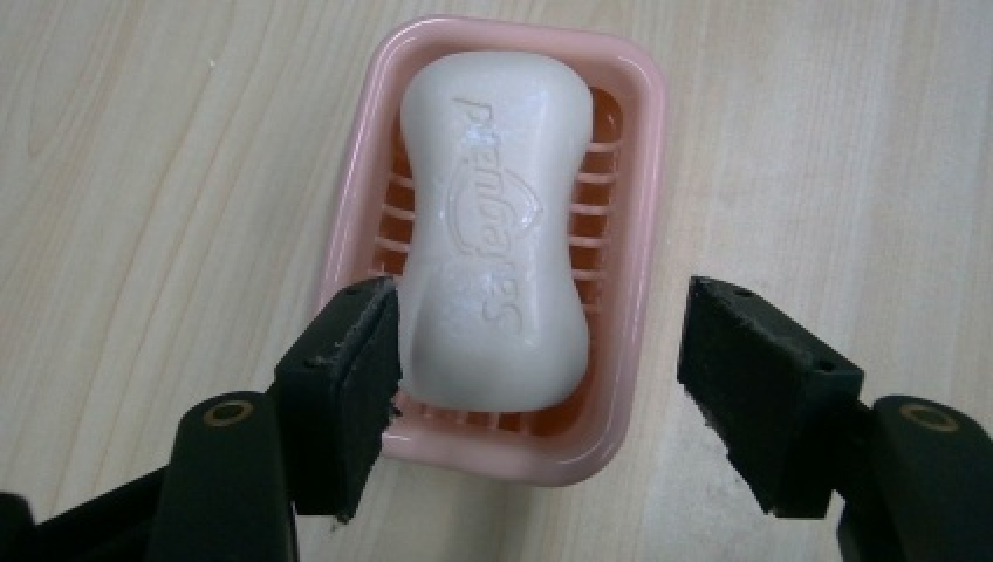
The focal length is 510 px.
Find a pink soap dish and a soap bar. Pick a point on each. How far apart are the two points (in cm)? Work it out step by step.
Pink soap dish: pixel (546, 448), depth ≈ 12.8 cm
Soap bar: pixel (497, 104), depth ≈ 12.1 cm
Difference in the image plane ≈ 8.5 cm
Depth difference = 12.8 - 12.1 = 0.7 cm
Total distance = √(difference in the image plane² + depth difference²) = √(8.5² + 0.7²) = 8.5 cm
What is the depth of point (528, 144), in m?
0.120
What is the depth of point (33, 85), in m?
0.181
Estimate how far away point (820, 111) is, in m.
0.167
